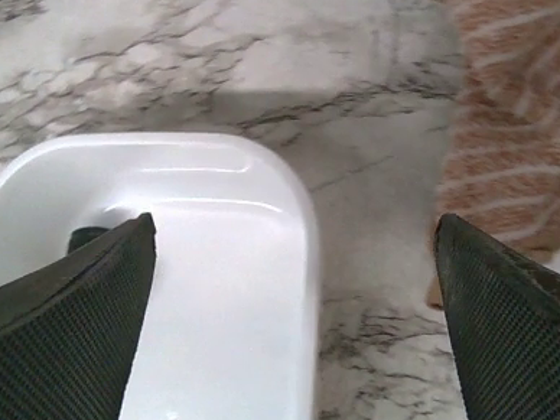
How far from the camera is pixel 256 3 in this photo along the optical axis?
1.045ft

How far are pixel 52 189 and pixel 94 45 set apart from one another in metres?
0.108

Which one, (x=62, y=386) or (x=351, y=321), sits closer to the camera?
(x=62, y=386)

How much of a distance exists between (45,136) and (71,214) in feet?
0.210

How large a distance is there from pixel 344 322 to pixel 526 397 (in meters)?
0.184

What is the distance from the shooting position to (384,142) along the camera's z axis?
0.932 feet

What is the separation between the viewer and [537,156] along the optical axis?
0.770ft

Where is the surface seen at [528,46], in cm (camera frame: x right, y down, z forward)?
(10.5, -6.9, 23.0)

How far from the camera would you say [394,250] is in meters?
0.273

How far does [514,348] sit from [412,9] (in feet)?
0.782

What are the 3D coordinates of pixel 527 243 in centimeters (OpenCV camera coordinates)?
(10.4, 1.4, 23.5)

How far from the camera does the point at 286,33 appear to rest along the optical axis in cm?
31.0

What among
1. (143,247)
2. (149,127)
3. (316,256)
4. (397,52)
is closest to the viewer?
(143,247)

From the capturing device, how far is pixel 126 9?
0.342 meters

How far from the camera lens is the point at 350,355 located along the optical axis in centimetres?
27.1

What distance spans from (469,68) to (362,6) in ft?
0.234

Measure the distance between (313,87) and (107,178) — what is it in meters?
0.118

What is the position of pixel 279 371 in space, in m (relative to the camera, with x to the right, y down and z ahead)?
(0.000, 0.076, 0.276)

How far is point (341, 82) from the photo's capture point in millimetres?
296

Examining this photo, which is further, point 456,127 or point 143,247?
point 456,127

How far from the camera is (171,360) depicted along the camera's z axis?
290 mm

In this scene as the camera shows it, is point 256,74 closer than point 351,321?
No

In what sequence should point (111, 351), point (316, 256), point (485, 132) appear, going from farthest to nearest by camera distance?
point (485, 132)
point (316, 256)
point (111, 351)
